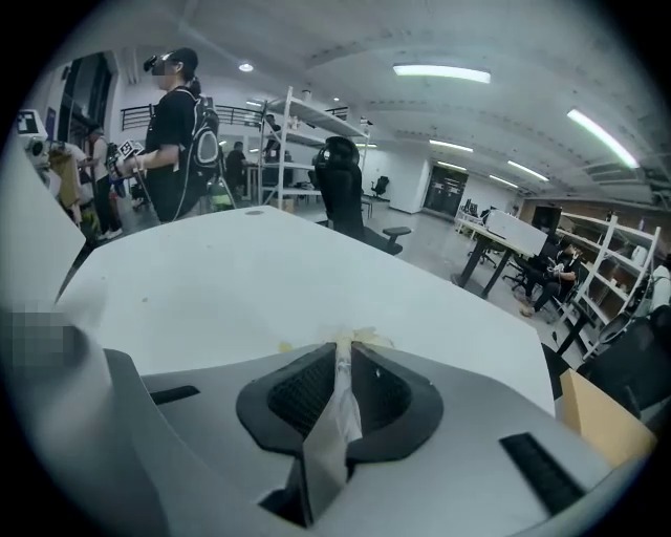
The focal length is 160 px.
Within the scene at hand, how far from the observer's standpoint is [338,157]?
2.407 ft

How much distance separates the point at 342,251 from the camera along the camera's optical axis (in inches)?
11.11

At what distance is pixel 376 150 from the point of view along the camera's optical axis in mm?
5387

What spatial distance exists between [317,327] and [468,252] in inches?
161.21

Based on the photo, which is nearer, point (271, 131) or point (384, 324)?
point (384, 324)

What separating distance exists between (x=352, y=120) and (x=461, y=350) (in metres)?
4.127

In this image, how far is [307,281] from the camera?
0.636ft

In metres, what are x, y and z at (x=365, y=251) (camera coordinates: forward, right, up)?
(0.295, 0.044, 0.030)

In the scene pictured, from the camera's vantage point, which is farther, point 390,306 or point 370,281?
point 370,281

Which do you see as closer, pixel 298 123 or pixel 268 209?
pixel 268 209

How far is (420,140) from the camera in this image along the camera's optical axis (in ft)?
12.445

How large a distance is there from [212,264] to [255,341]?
15.2 cm

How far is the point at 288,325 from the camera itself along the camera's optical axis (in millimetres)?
135

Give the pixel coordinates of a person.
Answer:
(178, 127)

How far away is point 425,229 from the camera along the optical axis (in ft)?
13.591

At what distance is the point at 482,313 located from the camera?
180 mm

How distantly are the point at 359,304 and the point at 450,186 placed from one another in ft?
23.321

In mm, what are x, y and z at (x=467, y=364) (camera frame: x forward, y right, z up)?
(114, 120, -94)

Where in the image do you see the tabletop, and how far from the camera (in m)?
[315,283], 0.193 m
